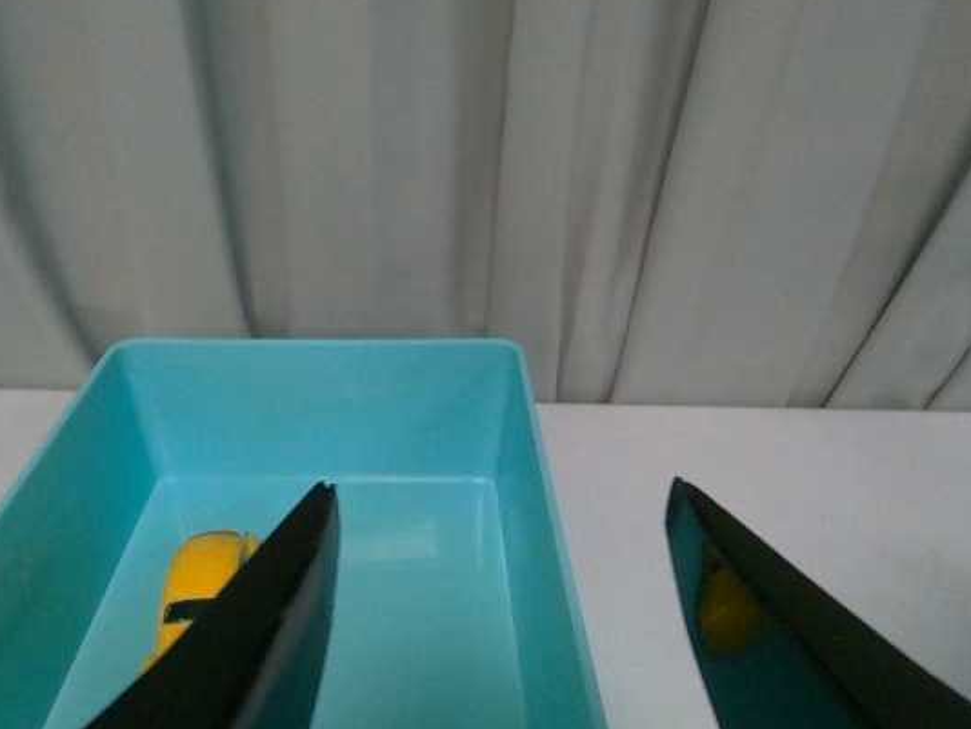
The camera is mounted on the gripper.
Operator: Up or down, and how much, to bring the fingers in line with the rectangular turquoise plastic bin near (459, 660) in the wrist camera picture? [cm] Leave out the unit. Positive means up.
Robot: -24.7
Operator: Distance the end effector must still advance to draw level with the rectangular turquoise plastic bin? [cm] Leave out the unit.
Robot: 15.0
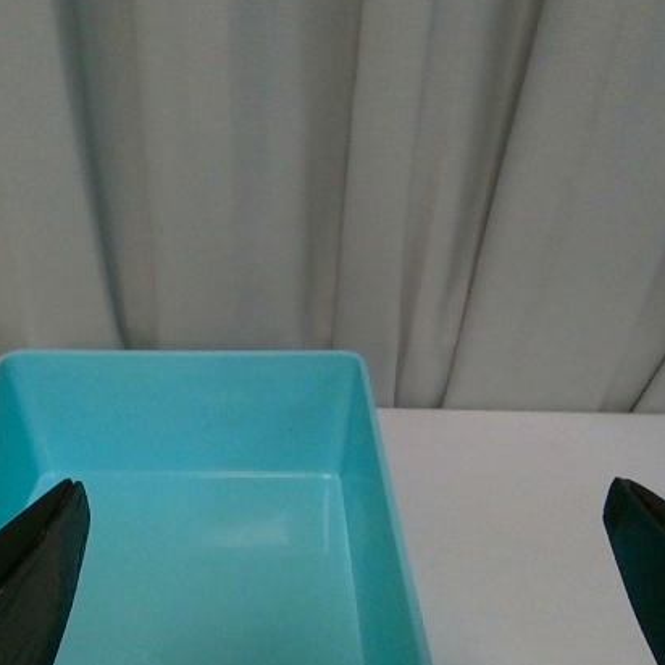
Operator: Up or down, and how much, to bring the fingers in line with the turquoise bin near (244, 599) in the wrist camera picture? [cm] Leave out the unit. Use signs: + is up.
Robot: -24.6
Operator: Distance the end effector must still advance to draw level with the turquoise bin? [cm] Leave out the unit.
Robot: 17.6
